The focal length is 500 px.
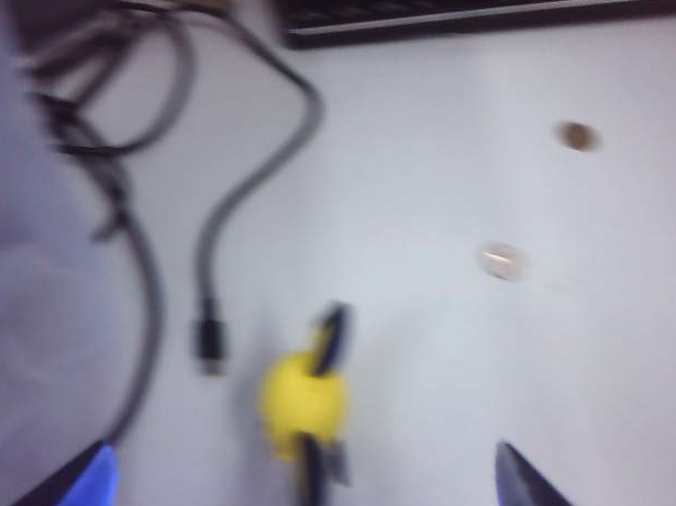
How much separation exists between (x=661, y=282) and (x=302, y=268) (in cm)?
17.2

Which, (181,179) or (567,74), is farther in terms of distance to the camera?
(567,74)

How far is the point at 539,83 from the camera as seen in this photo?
298 millimetres

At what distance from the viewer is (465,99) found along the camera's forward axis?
11.38 inches

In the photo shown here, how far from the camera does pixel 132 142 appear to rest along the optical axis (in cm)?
26.1

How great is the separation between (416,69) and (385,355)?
177mm

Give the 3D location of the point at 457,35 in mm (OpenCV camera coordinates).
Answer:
(76, -138, 314)

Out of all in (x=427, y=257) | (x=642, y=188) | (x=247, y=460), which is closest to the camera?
(x=247, y=460)

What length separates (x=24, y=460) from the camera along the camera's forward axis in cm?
16.9

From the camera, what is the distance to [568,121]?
0.285 m

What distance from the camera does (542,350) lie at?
0.218m

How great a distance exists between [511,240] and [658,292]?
72mm

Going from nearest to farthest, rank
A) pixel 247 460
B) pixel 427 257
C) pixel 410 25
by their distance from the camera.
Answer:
pixel 247 460, pixel 427 257, pixel 410 25

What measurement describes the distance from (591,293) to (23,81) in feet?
1.016

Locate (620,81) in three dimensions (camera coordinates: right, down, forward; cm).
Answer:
(17.4, -10.5, 30.4)

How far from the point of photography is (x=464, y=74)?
0.299 metres

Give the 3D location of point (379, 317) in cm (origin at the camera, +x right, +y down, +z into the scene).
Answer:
(1.9, 2.9, 22.2)

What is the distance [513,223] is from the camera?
250mm

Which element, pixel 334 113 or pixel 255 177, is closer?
pixel 255 177

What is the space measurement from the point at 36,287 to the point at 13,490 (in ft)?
0.238

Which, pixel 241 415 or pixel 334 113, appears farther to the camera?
pixel 334 113

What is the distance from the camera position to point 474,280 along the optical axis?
233mm

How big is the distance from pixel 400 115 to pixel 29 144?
0.191 m
